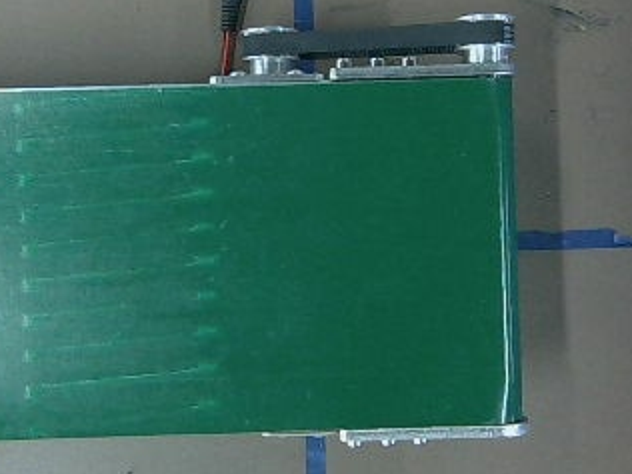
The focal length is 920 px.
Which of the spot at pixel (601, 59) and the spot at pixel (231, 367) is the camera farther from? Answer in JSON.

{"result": "spot at pixel (601, 59)"}

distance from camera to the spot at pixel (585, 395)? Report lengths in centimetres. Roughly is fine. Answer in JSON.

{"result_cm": 47}

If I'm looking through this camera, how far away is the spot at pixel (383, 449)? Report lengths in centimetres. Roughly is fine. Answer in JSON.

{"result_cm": 47}

